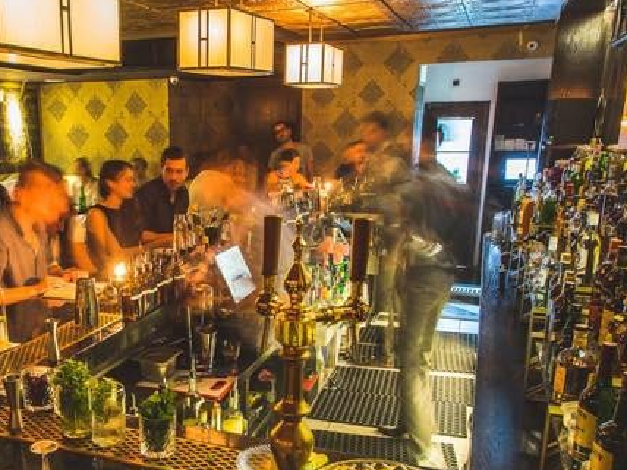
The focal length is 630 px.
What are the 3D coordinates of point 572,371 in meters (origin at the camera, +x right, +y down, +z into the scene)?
(0.90, 0.51, 2.47)

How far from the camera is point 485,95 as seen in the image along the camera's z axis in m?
10.8

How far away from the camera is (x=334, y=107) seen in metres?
9.89

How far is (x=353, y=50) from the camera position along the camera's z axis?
379 inches

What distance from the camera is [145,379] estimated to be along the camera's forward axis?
9.24 ft

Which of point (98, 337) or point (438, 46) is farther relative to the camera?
point (438, 46)

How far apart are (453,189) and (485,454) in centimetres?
251

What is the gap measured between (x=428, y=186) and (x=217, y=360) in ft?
7.54

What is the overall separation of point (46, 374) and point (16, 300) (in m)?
1.41

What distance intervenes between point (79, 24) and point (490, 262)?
3.96 meters

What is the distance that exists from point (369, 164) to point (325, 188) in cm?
164

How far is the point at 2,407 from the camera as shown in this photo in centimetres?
203

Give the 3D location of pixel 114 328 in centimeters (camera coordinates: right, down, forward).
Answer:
(-97, 45, 294)

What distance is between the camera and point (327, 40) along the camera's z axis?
935cm

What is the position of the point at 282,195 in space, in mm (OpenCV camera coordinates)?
(-327, -338, 5950)

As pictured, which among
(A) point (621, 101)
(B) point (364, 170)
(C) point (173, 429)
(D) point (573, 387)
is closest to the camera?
(C) point (173, 429)

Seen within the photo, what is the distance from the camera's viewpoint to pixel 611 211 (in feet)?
13.1

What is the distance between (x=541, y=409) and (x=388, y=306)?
2705 millimetres

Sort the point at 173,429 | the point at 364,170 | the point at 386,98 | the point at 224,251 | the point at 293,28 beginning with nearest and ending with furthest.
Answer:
1. the point at 173,429
2. the point at 224,251
3. the point at 364,170
4. the point at 293,28
5. the point at 386,98

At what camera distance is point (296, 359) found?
1440mm

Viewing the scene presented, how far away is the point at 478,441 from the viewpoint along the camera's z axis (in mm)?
2794

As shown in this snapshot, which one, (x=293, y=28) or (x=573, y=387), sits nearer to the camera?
(x=573, y=387)

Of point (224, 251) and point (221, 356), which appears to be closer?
point (221, 356)
